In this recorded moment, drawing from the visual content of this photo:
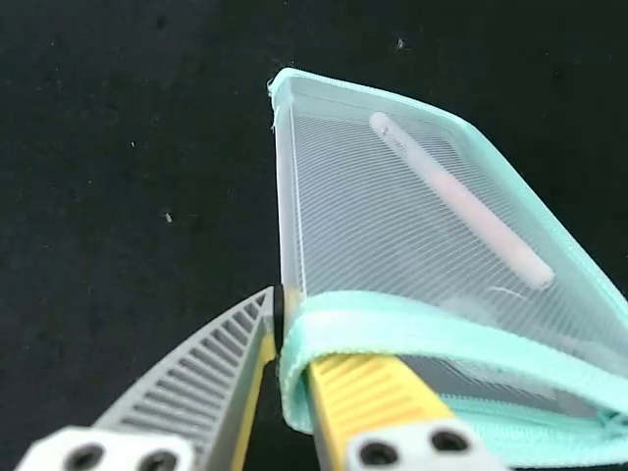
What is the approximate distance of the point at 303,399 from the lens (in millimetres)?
108

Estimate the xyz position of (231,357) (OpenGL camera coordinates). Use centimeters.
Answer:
(-1.6, -2.9, -10.0)

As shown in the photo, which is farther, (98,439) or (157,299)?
(157,299)

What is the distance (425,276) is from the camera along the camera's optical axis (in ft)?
0.59

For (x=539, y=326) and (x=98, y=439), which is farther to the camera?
(x=539, y=326)

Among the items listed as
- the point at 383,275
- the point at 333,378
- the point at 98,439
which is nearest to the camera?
the point at 98,439

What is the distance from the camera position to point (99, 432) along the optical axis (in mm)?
74

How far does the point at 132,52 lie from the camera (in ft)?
0.84

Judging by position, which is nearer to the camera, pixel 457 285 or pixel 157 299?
pixel 457 285

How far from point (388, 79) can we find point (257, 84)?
0.08 metres

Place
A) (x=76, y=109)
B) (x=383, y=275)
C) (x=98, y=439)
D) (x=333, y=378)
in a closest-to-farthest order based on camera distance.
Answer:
(x=98, y=439), (x=333, y=378), (x=383, y=275), (x=76, y=109)

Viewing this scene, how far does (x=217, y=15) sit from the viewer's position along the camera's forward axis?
0.26 metres

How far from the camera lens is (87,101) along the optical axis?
25.2 centimetres

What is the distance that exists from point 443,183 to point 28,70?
0.759 feet

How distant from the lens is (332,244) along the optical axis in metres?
0.17

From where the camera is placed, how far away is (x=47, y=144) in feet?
0.82

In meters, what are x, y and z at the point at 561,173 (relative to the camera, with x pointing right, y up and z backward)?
(0.172, 0.037, -0.299)

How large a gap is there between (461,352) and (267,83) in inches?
8.22

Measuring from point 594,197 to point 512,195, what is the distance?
121mm

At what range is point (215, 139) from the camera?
0.864 feet

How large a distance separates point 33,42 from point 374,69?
0.20m

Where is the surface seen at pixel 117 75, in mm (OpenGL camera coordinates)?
(-106, 87, -255)
